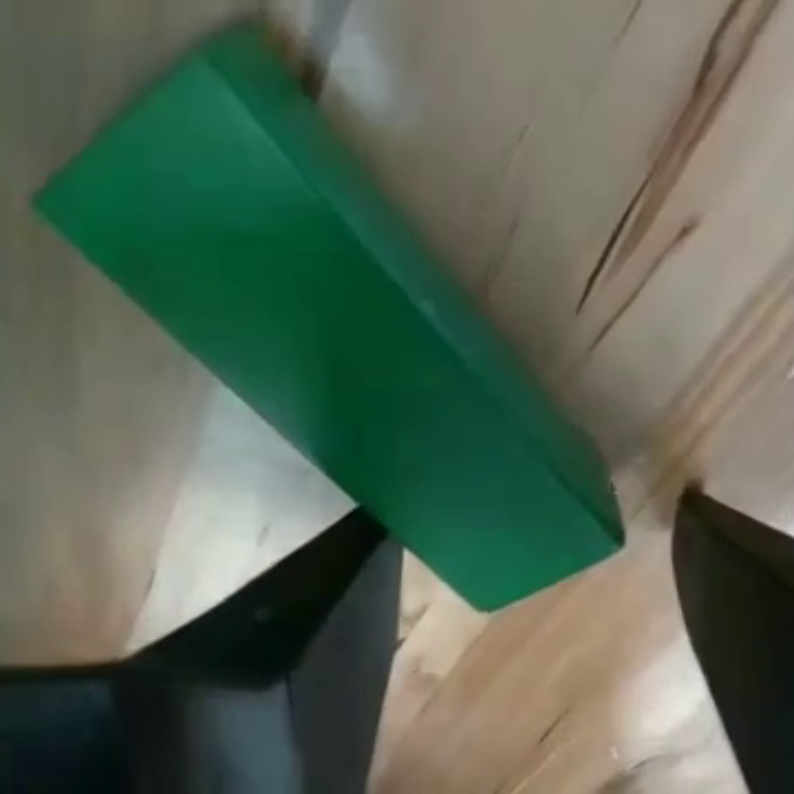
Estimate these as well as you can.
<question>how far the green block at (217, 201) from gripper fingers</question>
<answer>I estimate 6.7 centimeters.</answer>
